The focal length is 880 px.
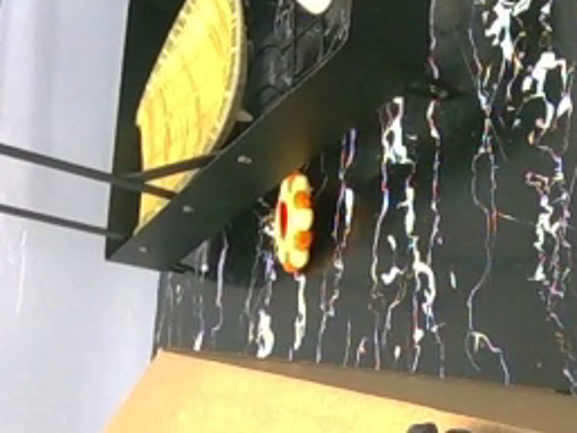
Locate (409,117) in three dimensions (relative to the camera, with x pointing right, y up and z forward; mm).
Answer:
(73, 59, 535)

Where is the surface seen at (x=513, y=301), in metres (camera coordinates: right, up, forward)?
(0.108, -0.040, 0.413)

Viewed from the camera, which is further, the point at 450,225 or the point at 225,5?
the point at 225,5

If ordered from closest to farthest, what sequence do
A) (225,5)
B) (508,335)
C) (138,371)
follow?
1. (508,335)
2. (225,5)
3. (138,371)

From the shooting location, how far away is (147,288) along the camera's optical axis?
0.890 m

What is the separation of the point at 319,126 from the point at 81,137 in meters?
0.418

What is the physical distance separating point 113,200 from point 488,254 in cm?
44.3

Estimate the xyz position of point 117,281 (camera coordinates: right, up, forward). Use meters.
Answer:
(-0.159, -0.064, 0.880)

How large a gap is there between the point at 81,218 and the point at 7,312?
0.364ft

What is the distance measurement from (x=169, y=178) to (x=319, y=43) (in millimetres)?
150

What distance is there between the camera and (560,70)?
0.422 meters

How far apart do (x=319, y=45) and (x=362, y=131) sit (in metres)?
0.110

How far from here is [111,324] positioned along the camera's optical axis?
86.8cm

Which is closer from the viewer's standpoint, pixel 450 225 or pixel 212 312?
pixel 450 225

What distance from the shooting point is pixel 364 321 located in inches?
20.82

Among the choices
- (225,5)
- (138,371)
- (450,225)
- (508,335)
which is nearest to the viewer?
(508,335)

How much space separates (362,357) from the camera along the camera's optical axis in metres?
0.524

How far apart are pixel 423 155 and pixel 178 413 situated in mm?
287

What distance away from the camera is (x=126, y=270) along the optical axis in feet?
2.911

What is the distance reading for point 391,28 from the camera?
0.470m

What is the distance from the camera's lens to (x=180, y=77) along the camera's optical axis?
780mm

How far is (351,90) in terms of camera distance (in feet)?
1.630

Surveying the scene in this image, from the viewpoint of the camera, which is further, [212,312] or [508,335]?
[212,312]
